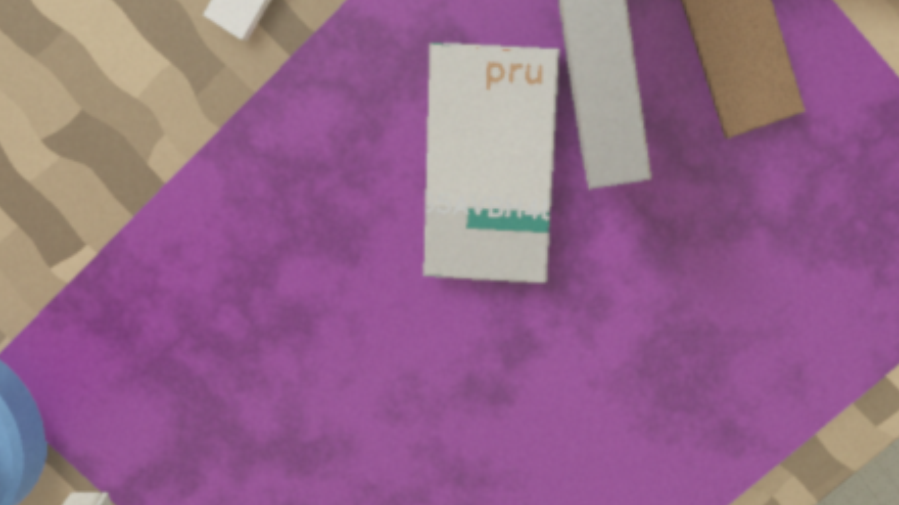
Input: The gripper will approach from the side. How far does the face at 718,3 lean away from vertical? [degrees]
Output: 90
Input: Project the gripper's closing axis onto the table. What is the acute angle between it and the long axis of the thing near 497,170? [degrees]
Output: 87
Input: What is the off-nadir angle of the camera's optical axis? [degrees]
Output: 14
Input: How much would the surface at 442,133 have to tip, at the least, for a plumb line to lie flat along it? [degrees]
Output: 90
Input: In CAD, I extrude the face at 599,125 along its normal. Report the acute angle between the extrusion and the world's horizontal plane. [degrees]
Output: 90
